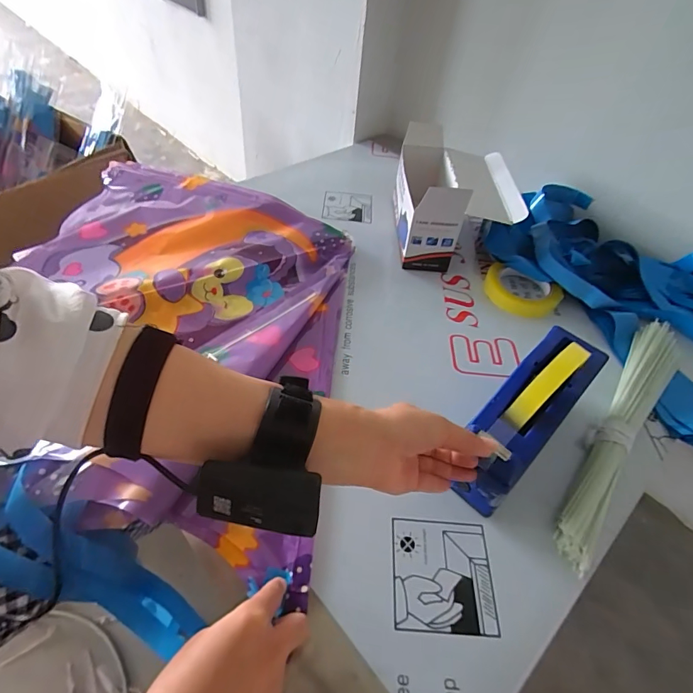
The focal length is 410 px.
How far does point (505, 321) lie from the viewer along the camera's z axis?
23.86 inches

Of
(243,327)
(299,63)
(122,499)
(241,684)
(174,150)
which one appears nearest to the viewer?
(241,684)

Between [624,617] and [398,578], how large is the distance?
2.280 feet

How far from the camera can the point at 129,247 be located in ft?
2.077

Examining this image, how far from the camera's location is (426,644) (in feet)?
1.134

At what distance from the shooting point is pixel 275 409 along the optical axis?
26.1cm

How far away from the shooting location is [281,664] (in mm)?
273

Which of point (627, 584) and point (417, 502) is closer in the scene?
point (417, 502)

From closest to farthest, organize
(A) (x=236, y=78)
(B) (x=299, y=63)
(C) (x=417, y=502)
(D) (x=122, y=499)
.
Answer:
(D) (x=122, y=499) → (C) (x=417, y=502) → (B) (x=299, y=63) → (A) (x=236, y=78)

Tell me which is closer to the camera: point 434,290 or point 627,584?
point 434,290

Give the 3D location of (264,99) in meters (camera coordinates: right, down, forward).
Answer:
(-0.262, -0.787, 1.322)

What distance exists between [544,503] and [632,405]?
18.3 centimetres

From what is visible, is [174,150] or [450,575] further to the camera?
[174,150]

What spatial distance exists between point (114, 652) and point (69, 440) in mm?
673

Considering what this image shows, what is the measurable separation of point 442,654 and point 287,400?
25.9cm

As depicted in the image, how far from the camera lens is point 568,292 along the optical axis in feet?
2.085

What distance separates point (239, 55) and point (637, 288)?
4.268ft

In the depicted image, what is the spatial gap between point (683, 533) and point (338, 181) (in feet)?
3.495

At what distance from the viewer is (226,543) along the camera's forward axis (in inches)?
15.17

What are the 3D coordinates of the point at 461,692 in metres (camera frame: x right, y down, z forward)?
(0.091, 0.273, 0.327)

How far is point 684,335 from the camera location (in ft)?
1.972

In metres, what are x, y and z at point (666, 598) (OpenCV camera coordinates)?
(0.588, 0.462, 0.760)

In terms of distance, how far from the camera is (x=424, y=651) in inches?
13.50
